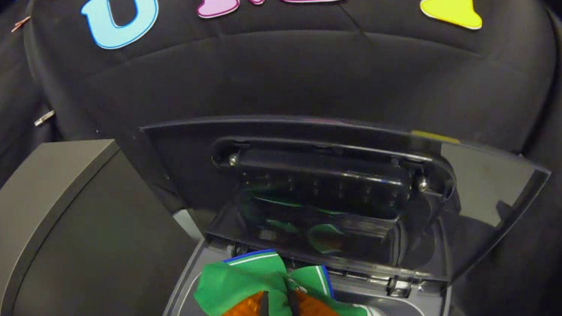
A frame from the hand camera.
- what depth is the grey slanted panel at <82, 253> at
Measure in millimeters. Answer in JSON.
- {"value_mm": 203}
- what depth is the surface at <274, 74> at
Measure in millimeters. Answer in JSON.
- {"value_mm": 580}
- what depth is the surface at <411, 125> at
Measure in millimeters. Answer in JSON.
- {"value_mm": 556}
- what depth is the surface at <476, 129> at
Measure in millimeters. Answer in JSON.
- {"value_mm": 489}
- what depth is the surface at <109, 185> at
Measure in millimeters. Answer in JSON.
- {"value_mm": 263}
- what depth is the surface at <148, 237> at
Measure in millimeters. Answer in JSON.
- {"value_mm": 317}
